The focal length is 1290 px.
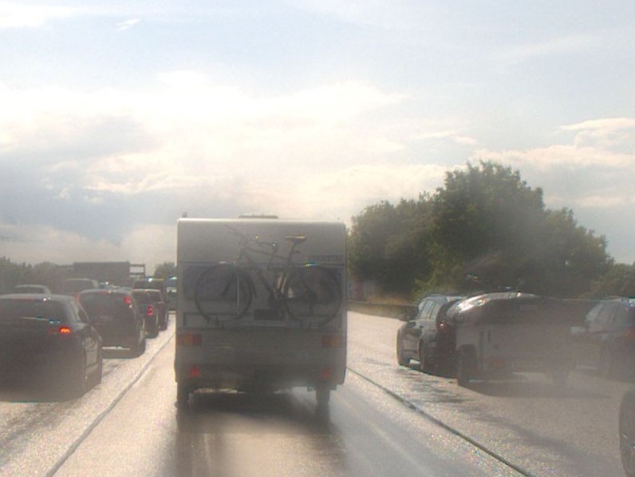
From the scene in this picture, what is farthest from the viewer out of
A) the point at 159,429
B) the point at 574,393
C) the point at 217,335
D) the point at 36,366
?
the point at 574,393

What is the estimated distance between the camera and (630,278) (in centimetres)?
7184

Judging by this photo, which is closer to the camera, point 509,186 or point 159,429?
point 159,429

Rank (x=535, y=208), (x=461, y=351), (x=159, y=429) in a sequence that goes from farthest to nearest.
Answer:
(x=535, y=208) > (x=461, y=351) > (x=159, y=429)

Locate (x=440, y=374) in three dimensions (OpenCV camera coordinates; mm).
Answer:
(2241, 2376, 23950)

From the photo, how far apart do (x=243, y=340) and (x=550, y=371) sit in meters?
6.71

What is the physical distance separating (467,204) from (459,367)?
5600cm

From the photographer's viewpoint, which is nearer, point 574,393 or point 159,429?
point 159,429

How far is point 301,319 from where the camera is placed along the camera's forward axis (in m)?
15.4

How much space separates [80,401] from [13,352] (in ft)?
3.73

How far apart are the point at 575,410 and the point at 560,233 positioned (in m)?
63.3

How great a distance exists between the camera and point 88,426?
14.3m

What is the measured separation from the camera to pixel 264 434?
45.0ft

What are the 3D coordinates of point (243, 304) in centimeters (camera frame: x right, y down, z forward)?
(-90, 78, 1581)

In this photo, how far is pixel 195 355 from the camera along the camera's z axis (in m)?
16.1

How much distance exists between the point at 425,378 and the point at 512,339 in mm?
2980

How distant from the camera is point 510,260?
253 feet

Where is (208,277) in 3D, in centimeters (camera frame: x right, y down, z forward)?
(-133, 45, 1574)

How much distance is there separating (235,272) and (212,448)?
2.08 meters

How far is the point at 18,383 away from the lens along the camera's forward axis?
17837 mm

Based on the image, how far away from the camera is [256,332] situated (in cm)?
1577

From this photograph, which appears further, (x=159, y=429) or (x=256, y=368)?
(x=256, y=368)

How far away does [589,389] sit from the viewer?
69.0ft
